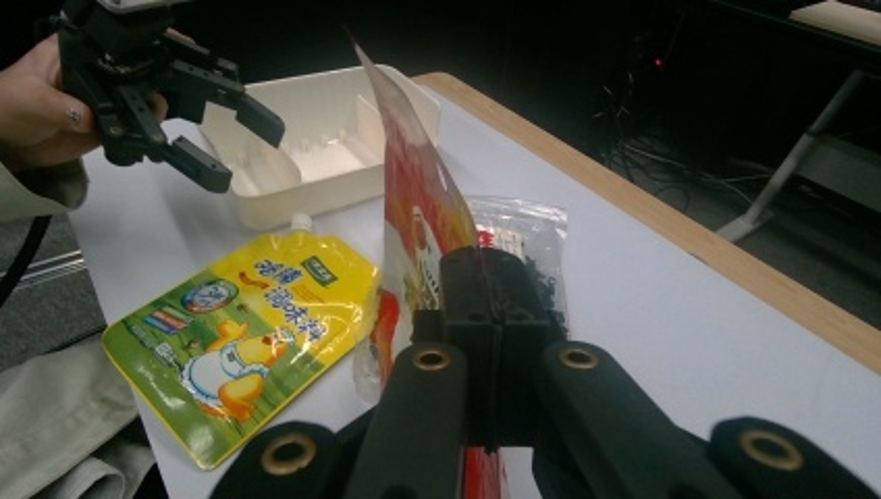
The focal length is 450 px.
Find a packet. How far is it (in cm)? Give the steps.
Pixel: (225, 348)
Opposite edges: (151, 406), (346, 244)
Apparent size = √((346 − 151)² + (406 − 244)²) = 254 px
Physical size ≈ 20.0 cm
Depth = focal length × physical size / apparent size = 450 × 20.0 / 254 = 35.4 cm
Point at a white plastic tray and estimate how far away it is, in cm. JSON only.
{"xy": [285, 173], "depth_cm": 47.0}
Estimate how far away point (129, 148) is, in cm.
28.1
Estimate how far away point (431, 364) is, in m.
0.07
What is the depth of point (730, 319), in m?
0.43
